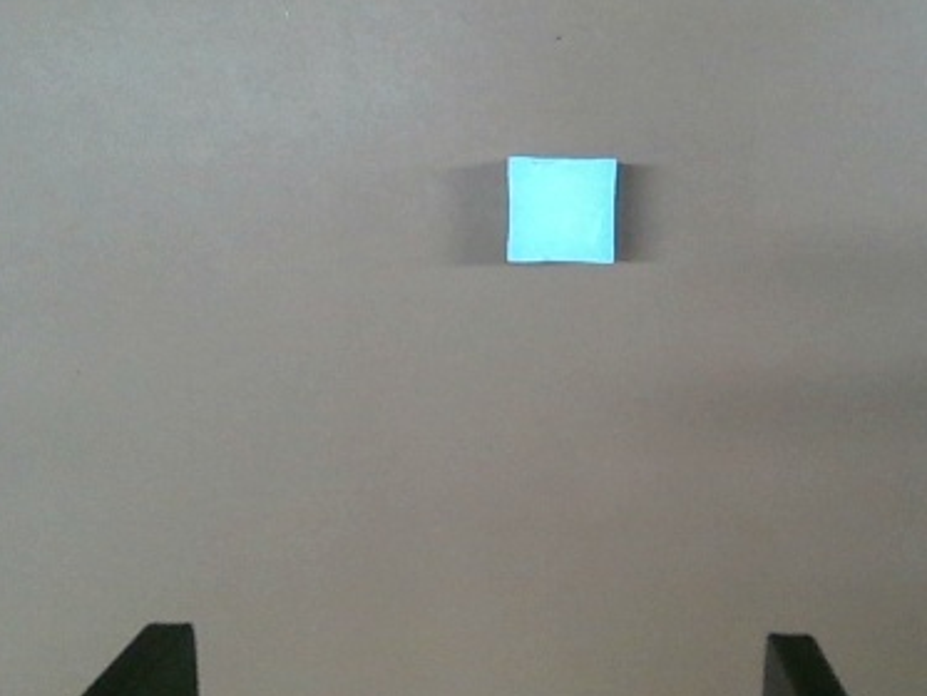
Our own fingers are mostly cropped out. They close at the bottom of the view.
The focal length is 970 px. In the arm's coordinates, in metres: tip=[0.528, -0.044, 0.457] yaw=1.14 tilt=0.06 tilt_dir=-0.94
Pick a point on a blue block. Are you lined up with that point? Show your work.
Blue block: at (560, 200)
Going straight down, the gripper lands at: (547, 322)
Gap right in the image ≈ 0.010 m
Gap up in the image ≈ 0.078 m
Image right, in the arm's axes = (cos(yaw), sin(yaw)) = (cos(1.14), sin(1.14)) = (0.418, 0.909)
Image up, in the arm's axes = (-sin(yaw), cos(yaw)) = (-0.909, 0.418)
Move = gap right × image right + gap up × image up = 0.010 × (0.418, 0.909) + 0.078 × (-0.909, 0.418) = (-0.067, 0.042) m
Goal = tip + move = (0.528, -0.044) + (-0.067, 0.042) = (0.461, -0.002) m
Length of the move = √((-0.067)² + 0.042²) = 0.079 m
Lined up (within 0.02 m)? 0.079 ≥ 0.02, so no
